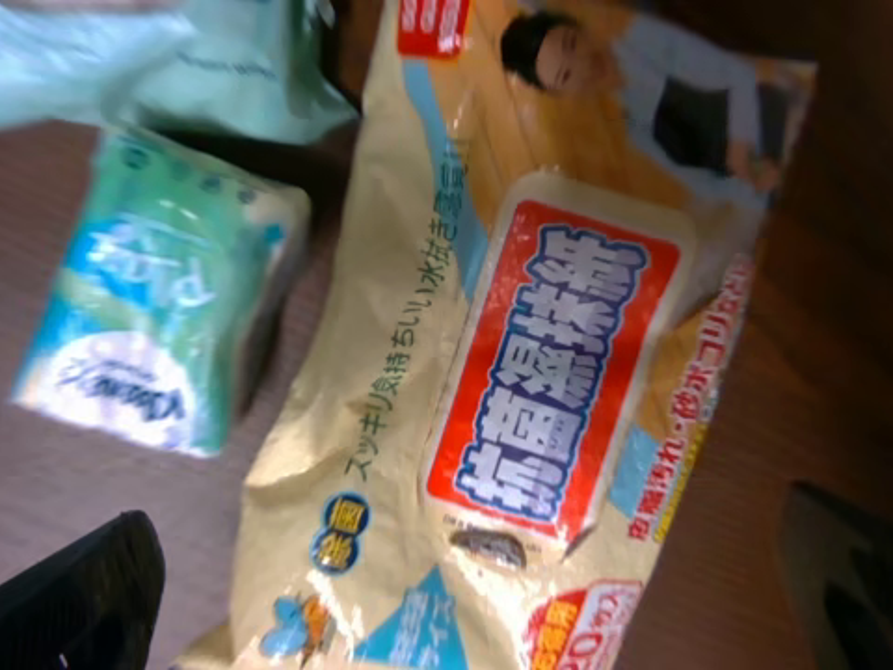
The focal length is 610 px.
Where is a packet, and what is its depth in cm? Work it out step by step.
Position in the image: (186, 242)
Edge pixels: (118, 434), (214, 158)
Size in pixels = sqrt((214 - 118)^2 + (434 - 158)^2) = 292 px
Real size: about 7.1 cm
Depth = focal length * real size / size in pixels = 610 * 7.1 / 292 = 14.8 cm
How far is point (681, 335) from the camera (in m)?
0.154
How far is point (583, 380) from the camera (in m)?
0.154
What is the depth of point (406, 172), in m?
0.144
